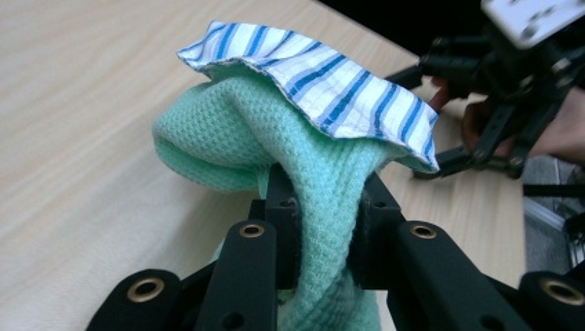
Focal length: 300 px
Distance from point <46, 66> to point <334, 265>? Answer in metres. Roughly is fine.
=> Approx. 0.25 m.
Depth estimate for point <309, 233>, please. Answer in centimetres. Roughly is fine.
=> Approx. 8 cm.
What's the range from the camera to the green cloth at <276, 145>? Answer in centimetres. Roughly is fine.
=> Approx. 9 cm.
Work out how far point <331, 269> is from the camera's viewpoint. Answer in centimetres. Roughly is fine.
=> Approx. 8 cm.
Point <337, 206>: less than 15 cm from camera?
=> Yes.
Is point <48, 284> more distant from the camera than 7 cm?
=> Yes.
